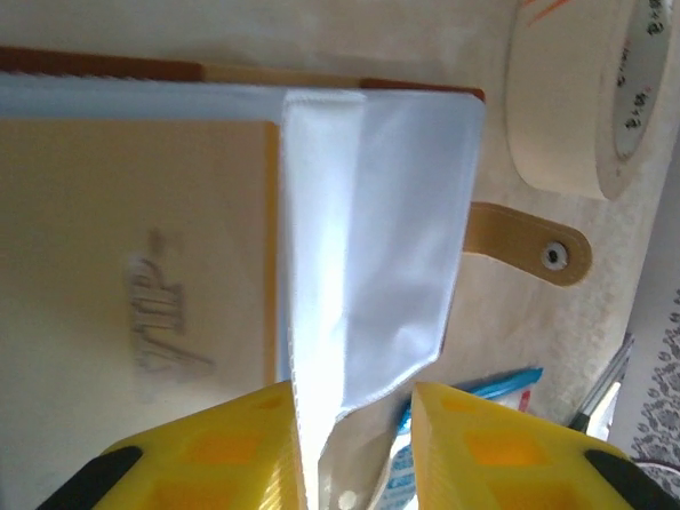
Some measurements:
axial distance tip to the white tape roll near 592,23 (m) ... 0.104
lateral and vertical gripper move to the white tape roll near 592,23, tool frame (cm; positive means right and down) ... [8.0, -7.1]
